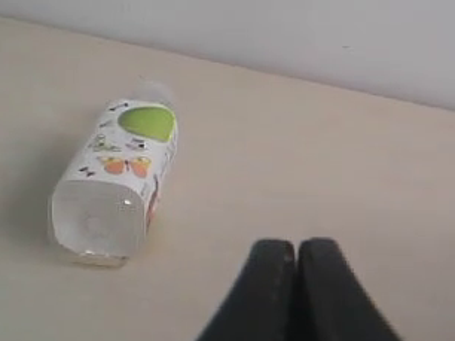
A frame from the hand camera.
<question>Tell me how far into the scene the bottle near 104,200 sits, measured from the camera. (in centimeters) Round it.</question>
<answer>Approx. 48 cm</answer>
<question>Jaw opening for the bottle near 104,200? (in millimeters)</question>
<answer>Approx. 61 mm</answer>
